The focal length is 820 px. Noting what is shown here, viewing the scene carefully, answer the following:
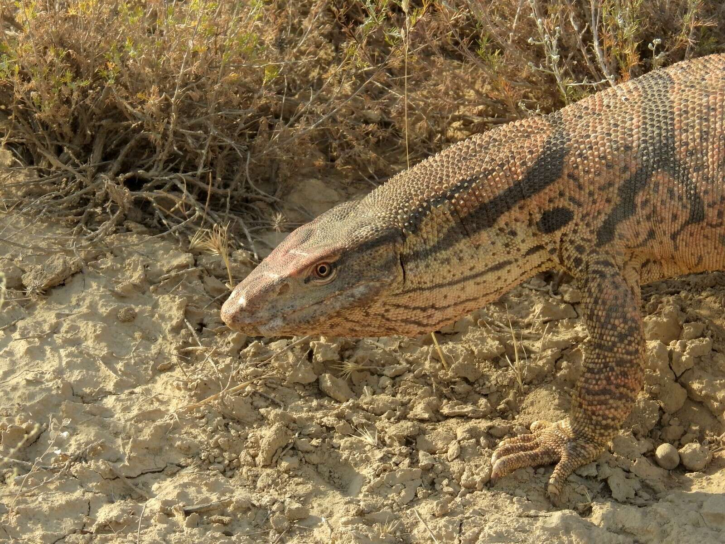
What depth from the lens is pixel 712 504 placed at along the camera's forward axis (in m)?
4.41

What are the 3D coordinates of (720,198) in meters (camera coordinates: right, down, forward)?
(1.95, -0.40, 4.47)

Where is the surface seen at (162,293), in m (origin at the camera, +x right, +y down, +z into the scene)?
(-1.37, 0.15, 5.62)

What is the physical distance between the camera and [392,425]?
4.93 meters

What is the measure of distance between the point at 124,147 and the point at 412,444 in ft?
10.0

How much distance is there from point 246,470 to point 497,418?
161 cm

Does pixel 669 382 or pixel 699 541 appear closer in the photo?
pixel 699 541

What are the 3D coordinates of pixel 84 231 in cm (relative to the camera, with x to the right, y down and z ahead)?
(-196, -29, 579)

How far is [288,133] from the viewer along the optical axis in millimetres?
6336

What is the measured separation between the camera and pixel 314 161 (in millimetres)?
6934

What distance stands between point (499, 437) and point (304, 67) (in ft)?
12.2

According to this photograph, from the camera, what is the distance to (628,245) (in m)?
4.55

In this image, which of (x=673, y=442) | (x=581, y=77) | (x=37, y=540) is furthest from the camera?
(x=581, y=77)

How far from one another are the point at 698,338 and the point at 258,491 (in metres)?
3.02

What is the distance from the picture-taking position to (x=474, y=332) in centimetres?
568

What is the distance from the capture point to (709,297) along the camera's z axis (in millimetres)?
5664

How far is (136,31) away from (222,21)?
25.1 inches

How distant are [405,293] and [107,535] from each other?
6.36 ft

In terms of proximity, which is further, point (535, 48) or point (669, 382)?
point (535, 48)

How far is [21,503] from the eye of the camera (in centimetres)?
413

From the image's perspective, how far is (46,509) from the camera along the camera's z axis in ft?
13.5

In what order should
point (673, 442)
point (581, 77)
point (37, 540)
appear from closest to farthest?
point (37, 540)
point (673, 442)
point (581, 77)

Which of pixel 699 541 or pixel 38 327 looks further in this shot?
pixel 38 327
